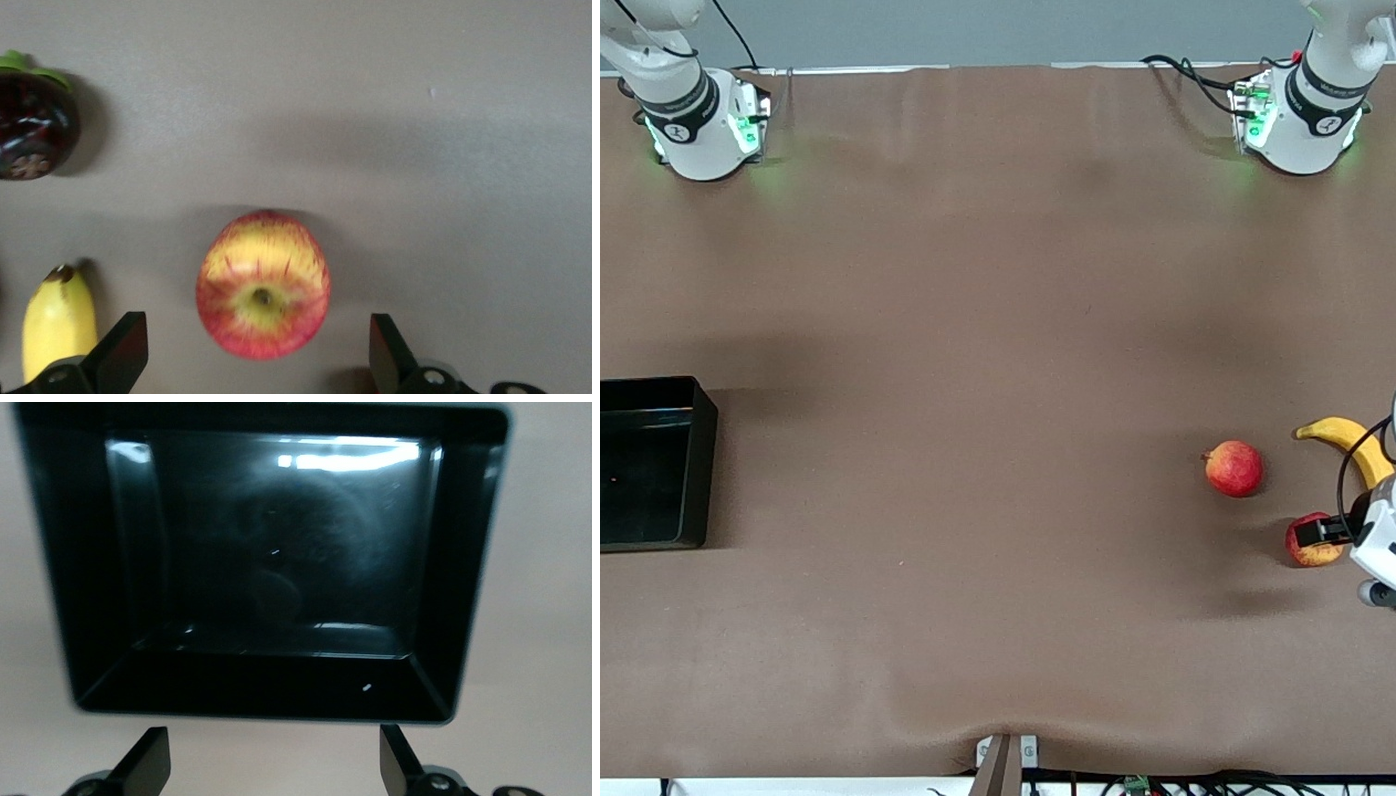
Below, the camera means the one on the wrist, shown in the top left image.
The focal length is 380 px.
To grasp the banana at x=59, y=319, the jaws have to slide left.
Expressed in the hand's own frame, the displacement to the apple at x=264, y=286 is 2 millimeters right, 15 millimeters up and 19 millimeters forward.
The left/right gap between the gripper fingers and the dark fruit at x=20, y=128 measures 118 millimeters left.
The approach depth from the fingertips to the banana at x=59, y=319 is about 52 millimeters.
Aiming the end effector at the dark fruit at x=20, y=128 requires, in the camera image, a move up.
